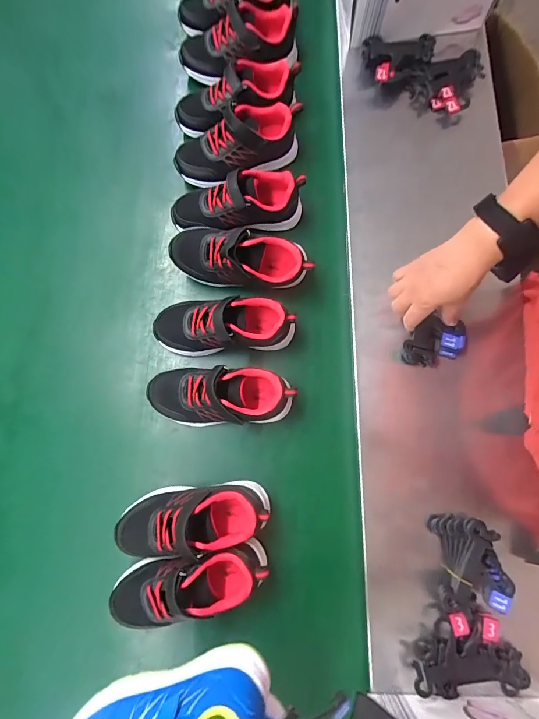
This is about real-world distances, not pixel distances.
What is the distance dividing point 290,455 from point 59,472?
0.362m

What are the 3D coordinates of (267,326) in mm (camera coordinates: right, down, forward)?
(-3, -48, 521)

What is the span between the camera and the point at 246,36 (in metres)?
0.599

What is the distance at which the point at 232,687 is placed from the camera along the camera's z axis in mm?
322

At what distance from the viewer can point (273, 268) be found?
0.534 meters

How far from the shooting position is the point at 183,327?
50.2 centimetres

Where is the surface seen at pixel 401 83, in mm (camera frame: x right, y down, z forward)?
(224, -470, 610)

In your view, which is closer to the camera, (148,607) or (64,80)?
(148,607)

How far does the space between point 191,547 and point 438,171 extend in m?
0.740

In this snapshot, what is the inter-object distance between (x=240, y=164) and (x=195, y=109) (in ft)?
0.413

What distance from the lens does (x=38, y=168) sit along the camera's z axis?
2.281 ft

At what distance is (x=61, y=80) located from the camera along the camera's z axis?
2.584ft

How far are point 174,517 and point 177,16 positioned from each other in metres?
0.872

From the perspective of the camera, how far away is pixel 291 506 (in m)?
0.500

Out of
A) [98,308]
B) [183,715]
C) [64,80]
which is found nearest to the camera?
[183,715]

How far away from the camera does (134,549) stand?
45.4 cm

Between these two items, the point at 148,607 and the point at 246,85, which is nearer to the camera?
the point at 148,607

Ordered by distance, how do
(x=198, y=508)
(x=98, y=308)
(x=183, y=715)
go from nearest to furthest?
(x=183, y=715) < (x=198, y=508) < (x=98, y=308)

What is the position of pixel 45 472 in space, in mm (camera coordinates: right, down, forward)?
(-343, 173, 550)

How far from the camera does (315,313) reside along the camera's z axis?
565 mm

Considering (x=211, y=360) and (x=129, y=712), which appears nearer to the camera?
(x=129, y=712)

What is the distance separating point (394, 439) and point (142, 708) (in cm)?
40.9

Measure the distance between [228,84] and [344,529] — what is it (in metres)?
0.689
